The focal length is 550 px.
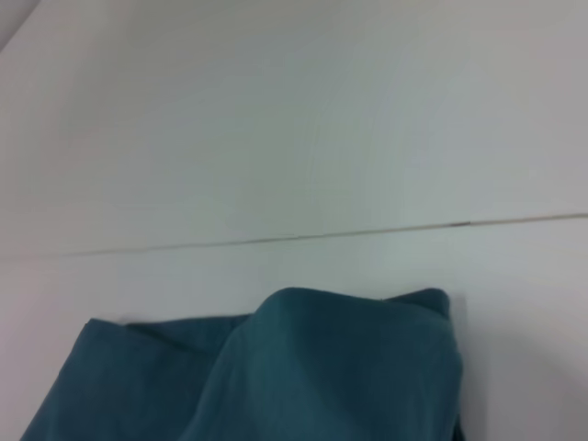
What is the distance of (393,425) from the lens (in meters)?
0.223

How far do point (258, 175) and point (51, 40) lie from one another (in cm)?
53.2

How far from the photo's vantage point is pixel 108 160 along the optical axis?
1.729 feet

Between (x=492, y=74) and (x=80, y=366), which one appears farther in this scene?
(x=492, y=74)

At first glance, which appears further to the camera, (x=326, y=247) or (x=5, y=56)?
(x=5, y=56)

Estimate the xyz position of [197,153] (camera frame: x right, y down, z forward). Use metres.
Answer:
(-0.088, -0.059, 0.476)

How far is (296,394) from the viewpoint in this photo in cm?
23.4

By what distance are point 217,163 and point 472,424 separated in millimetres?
285

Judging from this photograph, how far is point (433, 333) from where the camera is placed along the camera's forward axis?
257 mm

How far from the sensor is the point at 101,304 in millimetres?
406

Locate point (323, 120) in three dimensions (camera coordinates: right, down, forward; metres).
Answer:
(0.019, -0.080, 0.435)

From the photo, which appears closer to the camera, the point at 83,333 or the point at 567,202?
the point at 567,202

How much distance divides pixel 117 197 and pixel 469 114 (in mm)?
297

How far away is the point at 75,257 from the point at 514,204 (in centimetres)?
33.4

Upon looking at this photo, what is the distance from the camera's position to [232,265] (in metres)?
0.377

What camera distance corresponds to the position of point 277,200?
0.399m

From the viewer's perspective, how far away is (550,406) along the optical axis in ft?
0.805

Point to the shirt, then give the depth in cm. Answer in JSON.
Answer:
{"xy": [340, 367], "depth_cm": 23.8}
